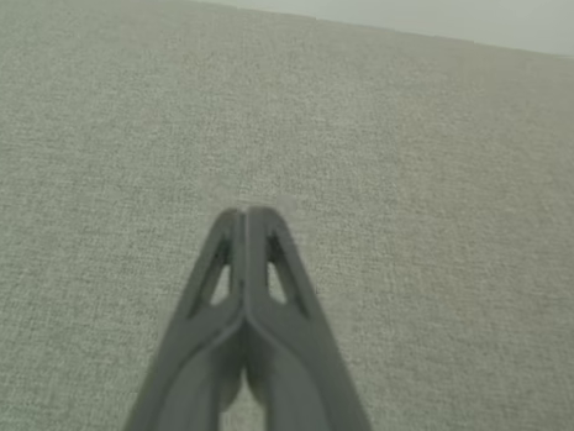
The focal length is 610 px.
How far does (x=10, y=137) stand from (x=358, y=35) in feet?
0.85

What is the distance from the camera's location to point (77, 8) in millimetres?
388

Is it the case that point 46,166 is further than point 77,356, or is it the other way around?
point 46,166

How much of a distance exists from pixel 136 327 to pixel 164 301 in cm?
1.4

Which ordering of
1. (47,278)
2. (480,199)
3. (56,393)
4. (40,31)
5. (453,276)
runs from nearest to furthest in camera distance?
1. (56,393)
2. (47,278)
3. (453,276)
4. (480,199)
5. (40,31)

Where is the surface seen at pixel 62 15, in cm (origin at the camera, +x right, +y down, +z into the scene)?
(-14.5, -13.0, 37.2)

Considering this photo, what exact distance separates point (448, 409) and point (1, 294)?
6.05 inches

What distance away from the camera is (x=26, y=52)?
0.32m

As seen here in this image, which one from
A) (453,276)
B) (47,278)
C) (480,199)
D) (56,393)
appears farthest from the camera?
(480,199)

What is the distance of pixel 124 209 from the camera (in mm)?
234

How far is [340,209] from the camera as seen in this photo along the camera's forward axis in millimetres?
254

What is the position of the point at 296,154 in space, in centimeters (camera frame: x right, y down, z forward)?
(0.4, -2.8, 27.9)

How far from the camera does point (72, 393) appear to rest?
177 mm

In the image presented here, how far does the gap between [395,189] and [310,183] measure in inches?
1.51

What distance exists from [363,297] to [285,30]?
0.24 m

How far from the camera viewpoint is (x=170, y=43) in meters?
0.36

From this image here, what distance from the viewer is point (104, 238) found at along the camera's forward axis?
222 mm

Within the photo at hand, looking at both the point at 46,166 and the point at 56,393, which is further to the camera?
the point at 46,166

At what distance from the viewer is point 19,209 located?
0.23 meters

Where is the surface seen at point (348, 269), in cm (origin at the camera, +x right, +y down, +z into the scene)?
(2.3, 2.1, 23.1)

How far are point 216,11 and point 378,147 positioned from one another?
188 mm

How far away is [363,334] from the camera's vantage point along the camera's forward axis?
210 millimetres

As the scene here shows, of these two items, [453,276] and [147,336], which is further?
[453,276]
